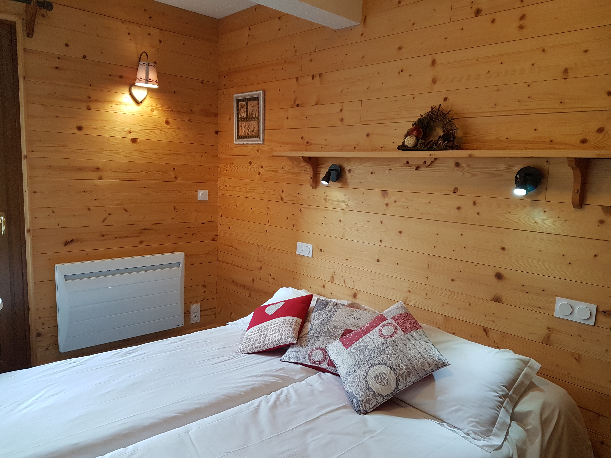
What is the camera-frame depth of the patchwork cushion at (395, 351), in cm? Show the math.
Edges: (343, 383), (426, 334)
Actual size across the line of sight ≈ 39.4 cm
Apparent size = √((426 − 343)² + (383 − 334)²) = 96 px
Focal length ≈ 460 px
Depth = focal length × actual size ÷ apparent size = 460 × 39.4 ÷ 96 = 188.8 cm
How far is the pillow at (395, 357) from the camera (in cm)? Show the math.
Edges: (342, 382), (425, 333)
Actual size across the line of sight ≈ 39.4 cm
Apparent size = √((425 − 342)² + (382 − 333)²) = 96 px
Depth = focal length × actual size ÷ apparent size = 460 × 39.4 ÷ 96 = 188.8 cm
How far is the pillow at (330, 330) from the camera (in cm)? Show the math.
Edges: (281, 360), (377, 313)
Actual size across the line of sight ≈ 49.9 cm
Apparent size = √((377 − 281)² + (360 − 313)²) = 107 px
Depth = focal length × actual size ÷ apparent size = 460 × 49.9 ÷ 107 = 214.5 cm
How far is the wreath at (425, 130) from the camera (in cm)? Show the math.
Edges: (396, 147), (460, 147)
Actual size across the line of sight ≈ 31.7 cm
Apparent size = 460 − 396 = 64 px
Depth = focal length × actual size ÷ apparent size = 460 × 31.7 ÷ 64 = 227.8 cm
